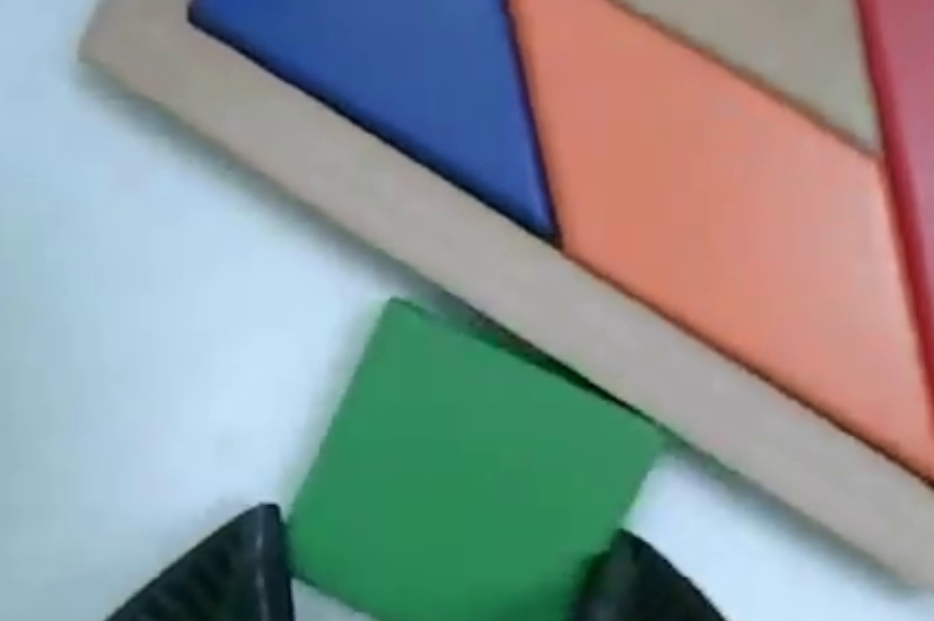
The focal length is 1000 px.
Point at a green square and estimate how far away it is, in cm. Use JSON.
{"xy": [470, 478], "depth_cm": 12.3}
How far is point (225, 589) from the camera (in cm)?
11.1
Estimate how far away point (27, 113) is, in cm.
12.7
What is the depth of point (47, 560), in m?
0.134
